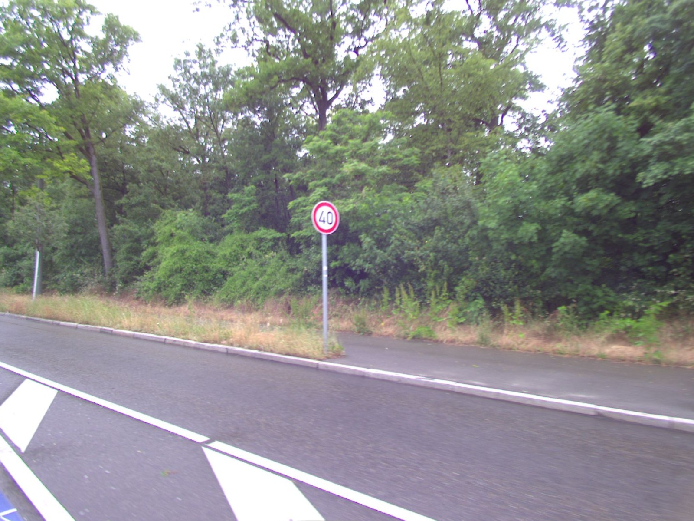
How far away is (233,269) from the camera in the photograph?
1887cm

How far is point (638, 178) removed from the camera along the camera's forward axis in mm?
10087

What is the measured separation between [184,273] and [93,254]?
49.1 ft

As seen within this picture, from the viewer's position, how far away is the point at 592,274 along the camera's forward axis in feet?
35.7

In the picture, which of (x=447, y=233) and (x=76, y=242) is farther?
(x=76, y=242)

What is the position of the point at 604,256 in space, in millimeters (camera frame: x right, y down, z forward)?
(6104, -96, 10793)

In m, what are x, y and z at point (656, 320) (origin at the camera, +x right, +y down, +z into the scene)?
(6.65, 1.26, 9.86)

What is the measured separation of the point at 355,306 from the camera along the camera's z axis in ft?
47.2

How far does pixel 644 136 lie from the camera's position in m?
8.80

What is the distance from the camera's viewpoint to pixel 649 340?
8539 mm

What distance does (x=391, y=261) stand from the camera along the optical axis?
1275cm

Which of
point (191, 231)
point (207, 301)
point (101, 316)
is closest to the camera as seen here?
point (101, 316)

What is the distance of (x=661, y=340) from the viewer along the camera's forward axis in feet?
27.4

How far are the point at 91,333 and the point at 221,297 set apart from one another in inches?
261

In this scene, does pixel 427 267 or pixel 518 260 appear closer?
pixel 518 260

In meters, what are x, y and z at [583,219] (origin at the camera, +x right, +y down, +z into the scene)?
(5.52, -0.94, 10.58)

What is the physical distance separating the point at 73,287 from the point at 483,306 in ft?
86.5

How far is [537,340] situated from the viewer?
391 inches

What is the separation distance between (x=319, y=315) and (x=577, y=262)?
6997 millimetres

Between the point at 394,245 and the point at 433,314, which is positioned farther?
the point at 394,245

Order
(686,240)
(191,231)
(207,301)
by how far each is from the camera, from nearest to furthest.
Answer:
1. (686,240)
2. (207,301)
3. (191,231)

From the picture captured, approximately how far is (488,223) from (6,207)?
54.9 m

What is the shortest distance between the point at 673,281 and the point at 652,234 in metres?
1.23
